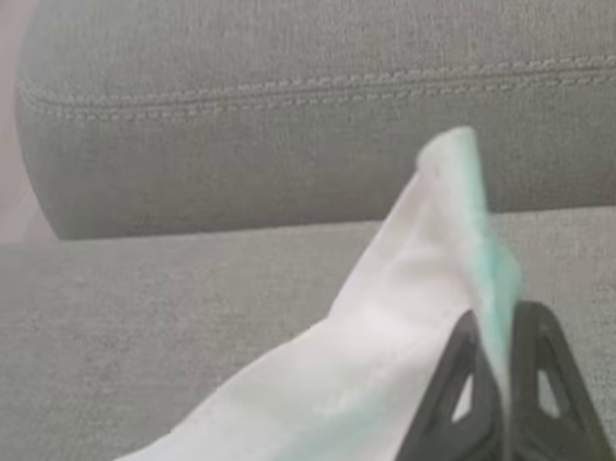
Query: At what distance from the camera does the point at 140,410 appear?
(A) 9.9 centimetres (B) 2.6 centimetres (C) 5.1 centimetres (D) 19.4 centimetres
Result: (D)
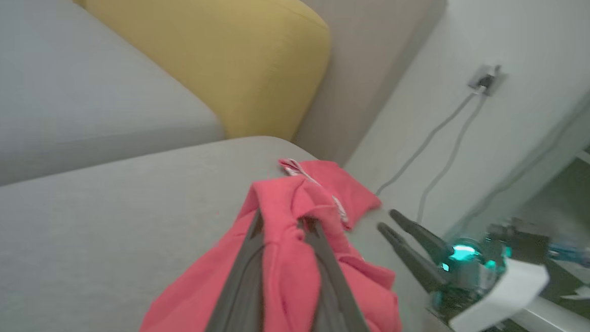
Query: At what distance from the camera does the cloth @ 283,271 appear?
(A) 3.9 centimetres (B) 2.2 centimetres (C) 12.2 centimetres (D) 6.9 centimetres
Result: (D)
